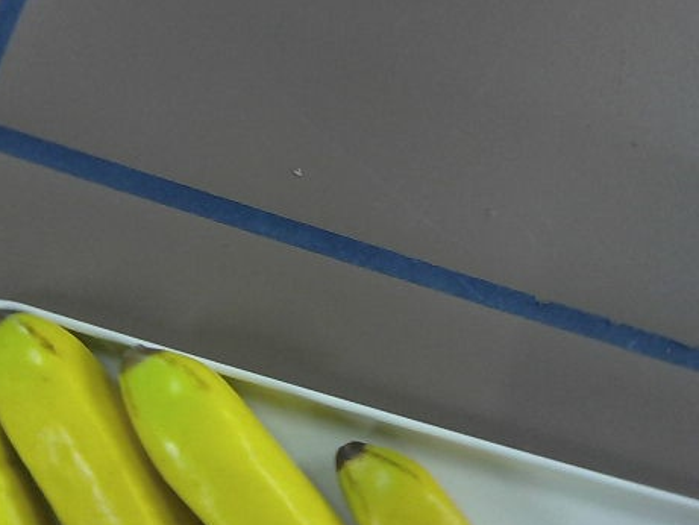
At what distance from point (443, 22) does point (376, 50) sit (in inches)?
1.26

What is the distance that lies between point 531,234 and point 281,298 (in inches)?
4.13

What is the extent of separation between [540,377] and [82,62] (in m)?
0.22

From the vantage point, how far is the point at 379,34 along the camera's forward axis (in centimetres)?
29.2

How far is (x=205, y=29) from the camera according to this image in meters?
0.28

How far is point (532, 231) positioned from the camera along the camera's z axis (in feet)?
0.94

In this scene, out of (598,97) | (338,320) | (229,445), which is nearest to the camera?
(229,445)

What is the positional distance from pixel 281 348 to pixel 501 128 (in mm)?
128

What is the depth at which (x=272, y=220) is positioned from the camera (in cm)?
27.8

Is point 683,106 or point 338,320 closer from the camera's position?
point 338,320

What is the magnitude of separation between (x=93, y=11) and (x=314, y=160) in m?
0.11

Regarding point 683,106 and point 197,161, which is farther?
point 683,106

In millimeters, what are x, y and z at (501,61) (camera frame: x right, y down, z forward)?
(64, -85, 296)

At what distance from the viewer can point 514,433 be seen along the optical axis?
0.906ft

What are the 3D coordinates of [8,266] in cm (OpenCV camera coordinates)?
(-12.8, 0.1, 26.6)

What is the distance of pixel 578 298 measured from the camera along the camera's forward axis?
0.29m

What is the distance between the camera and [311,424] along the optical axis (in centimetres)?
26.8

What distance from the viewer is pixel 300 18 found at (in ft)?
0.95

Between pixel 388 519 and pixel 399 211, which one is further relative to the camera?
pixel 399 211

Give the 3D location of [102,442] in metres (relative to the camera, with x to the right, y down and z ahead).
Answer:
(-0.079, 0.058, 0.229)

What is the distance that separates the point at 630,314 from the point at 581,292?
22 mm

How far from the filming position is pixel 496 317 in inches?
11.10

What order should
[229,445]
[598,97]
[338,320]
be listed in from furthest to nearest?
1. [598,97]
2. [338,320]
3. [229,445]
